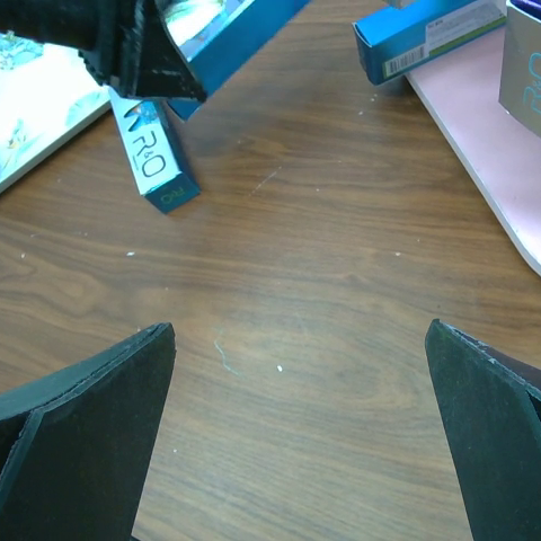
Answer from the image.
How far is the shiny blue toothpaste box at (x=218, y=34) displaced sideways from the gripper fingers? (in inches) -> Left 3.0in
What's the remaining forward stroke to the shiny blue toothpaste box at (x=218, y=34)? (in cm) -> Around 33.6cm
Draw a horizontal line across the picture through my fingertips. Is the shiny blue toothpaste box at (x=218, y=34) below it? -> No
